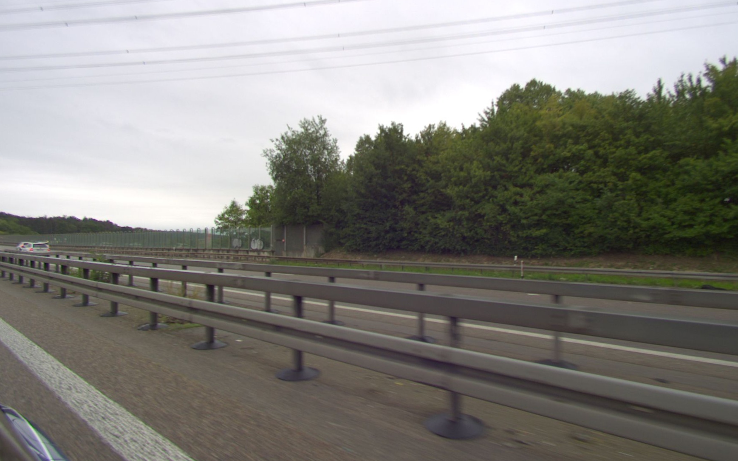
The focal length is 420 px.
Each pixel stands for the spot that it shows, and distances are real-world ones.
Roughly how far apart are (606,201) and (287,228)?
94.5 ft

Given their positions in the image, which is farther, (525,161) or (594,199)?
(525,161)

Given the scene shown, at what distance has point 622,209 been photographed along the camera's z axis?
25.4 meters

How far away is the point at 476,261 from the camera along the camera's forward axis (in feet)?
101

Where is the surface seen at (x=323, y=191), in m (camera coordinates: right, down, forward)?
(-4.32, -3.69, 40.86)

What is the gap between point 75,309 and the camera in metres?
9.60

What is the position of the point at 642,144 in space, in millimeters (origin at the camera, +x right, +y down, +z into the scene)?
(17145, -5251, 26289)

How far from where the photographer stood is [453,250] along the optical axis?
32138mm

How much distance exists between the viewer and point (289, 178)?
138ft

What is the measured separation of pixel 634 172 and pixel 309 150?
29.0m

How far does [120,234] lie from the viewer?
237 feet

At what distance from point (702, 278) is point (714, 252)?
5.60 metres

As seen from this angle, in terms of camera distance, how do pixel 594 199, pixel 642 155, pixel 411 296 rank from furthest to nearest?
pixel 594 199
pixel 642 155
pixel 411 296

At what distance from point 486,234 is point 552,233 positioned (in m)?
4.45

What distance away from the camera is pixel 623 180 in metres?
28.3

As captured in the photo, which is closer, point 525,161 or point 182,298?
point 182,298

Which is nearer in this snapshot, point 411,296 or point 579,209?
point 411,296

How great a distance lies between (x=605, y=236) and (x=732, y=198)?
667 centimetres

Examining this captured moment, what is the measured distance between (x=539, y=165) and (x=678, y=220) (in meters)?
9.52

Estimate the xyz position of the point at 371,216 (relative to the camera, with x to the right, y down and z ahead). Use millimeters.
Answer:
(222, -1180, 36082)

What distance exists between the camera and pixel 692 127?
24.7 metres

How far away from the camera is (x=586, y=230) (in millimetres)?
27149

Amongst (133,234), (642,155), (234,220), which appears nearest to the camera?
(642,155)
